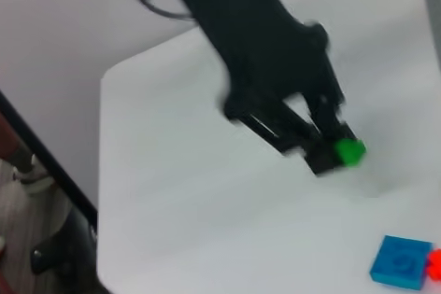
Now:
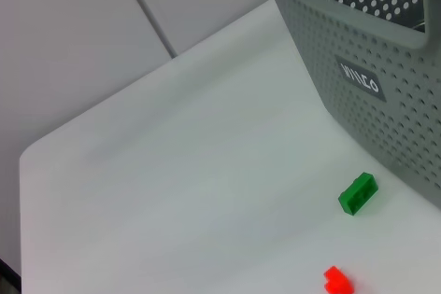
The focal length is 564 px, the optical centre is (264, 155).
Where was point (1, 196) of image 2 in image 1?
[79, 113]
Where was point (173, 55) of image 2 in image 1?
out of view
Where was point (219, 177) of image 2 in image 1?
hidden
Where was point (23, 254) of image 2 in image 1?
[103, 177]
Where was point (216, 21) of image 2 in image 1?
out of view
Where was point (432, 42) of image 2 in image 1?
out of view
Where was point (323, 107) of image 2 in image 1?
[436, 72]
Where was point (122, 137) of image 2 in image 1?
[210, 73]
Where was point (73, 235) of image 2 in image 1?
[154, 166]
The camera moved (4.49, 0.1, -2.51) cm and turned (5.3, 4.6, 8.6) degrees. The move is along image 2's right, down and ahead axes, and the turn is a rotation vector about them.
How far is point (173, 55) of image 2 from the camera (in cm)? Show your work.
Same point in image 1: out of view, so can't triangulate
Depth ~ 81.0 cm
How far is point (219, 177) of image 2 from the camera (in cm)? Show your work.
Same point in image 1: hidden, so can't triangulate
Depth ~ 53.7 cm
